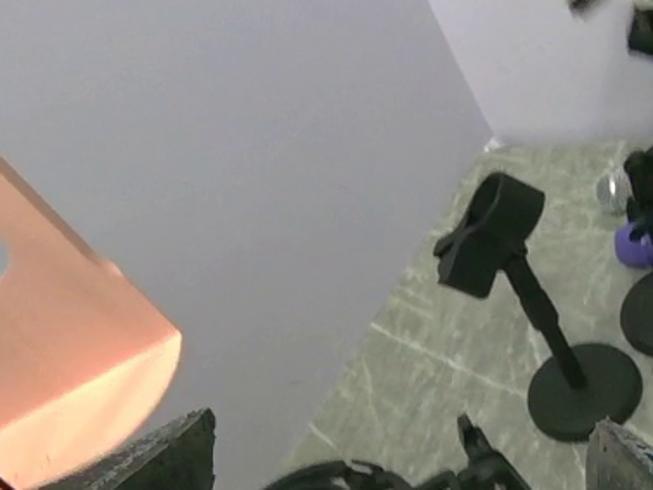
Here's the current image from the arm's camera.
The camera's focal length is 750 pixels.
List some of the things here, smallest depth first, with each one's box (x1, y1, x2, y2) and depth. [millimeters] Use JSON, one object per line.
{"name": "black round-base stand", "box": [527, 343, 643, 442], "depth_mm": 687}
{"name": "black microphone shock mount", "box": [433, 173, 643, 442], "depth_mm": 699}

